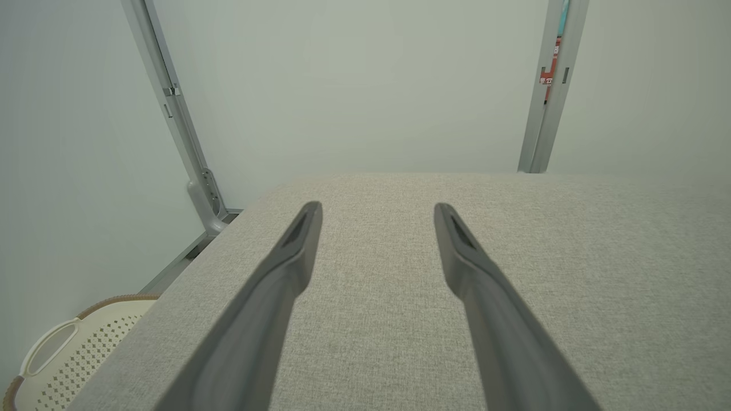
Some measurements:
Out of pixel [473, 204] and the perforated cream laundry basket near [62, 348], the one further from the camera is the perforated cream laundry basket near [62, 348].
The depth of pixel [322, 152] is 83.1 cm.
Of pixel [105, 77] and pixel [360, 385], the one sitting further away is pixel [105, 77].
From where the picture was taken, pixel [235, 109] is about 81.3 cm away.
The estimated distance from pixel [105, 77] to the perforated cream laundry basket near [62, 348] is 54.2 cm.
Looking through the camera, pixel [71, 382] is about 46.2 cm away.
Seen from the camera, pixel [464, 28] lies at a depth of 62.0 cm.
